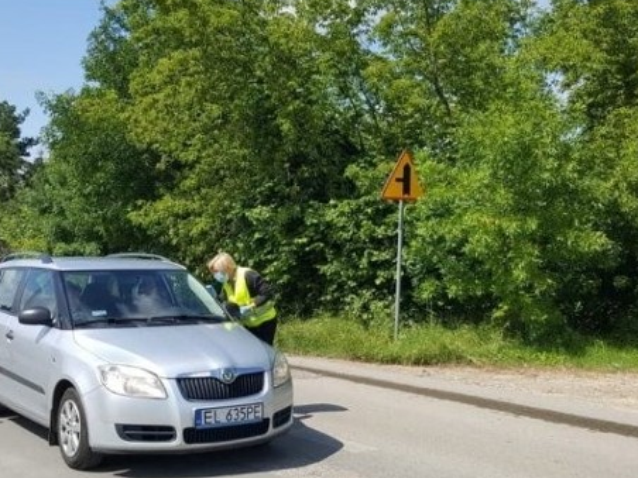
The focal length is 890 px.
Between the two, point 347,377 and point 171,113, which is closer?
point 347,377

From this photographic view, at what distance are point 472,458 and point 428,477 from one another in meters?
0.82

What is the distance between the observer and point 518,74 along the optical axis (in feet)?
50.0

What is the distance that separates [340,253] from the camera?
60.1 feet

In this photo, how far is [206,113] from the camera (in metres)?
18.7

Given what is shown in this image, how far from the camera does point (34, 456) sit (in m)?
7.23

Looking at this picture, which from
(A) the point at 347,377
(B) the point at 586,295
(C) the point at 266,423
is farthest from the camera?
(B) the point at 586,295

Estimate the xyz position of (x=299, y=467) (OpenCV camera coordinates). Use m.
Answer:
(-0.15, 1.80, 6.98)

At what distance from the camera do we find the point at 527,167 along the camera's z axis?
13.3 meters

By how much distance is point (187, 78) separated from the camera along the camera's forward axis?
1810 cm

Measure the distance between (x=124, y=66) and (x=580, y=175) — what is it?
16934 millimetres

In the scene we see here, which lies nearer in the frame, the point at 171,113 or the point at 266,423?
the point at 266,423

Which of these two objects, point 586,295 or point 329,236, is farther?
point 329,236

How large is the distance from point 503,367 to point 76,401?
800 cm

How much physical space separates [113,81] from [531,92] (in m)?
16.1

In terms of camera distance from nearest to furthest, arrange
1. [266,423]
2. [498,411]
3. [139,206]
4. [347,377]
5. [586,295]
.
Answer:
[266,423], [498,411], [347,377], [586,295], [139,206]

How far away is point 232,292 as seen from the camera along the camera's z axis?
9047 mm

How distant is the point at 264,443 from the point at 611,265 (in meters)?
8.78

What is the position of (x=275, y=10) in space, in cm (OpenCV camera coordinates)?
(-89, -469, 1851)

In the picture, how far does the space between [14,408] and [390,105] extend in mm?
11499

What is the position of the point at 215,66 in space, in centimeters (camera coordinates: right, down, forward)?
(-206, -340, 1771)

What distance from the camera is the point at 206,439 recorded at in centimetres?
651

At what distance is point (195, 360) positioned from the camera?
6605mm
